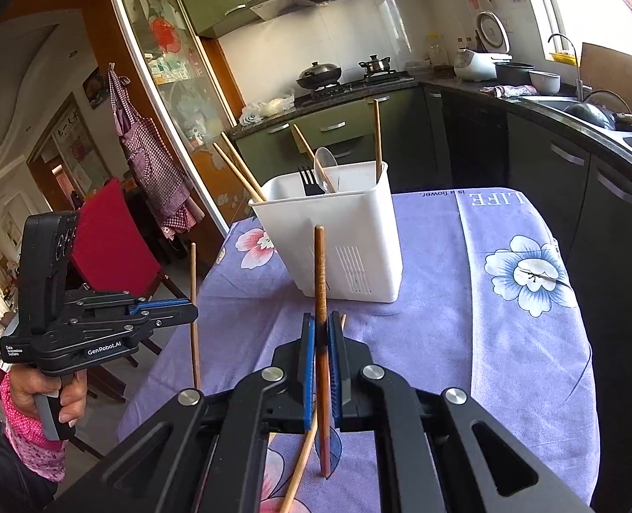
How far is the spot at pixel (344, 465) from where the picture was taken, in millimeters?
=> 185 millimeters
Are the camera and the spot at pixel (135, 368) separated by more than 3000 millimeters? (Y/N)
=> N
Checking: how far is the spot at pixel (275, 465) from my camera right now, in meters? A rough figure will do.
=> 0.20 meters
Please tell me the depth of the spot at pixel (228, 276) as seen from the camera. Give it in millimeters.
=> 475 millimeters
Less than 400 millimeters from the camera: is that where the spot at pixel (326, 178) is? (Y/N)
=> Y
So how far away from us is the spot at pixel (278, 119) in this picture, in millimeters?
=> 1502 millimeters
